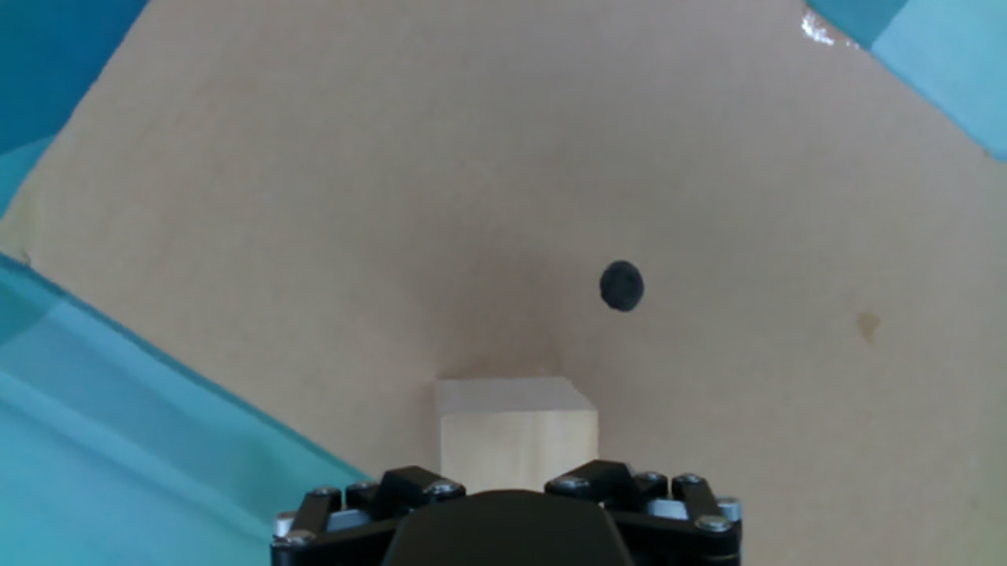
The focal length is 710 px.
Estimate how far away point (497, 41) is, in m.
0.302
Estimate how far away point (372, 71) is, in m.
0.296
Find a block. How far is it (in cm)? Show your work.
Position in the image: (520, 422)
Edges: (439, 436), (596, 432)
Size in pixels = √((596 - 439)² + (436 - 432)²) = 157 px
Physical size ≈ 5.8 cm
Distance from the camera = focal length × physical size / size in pixels = 710 × 5.8 / 157 = 26.2 cm
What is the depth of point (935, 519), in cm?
35.0
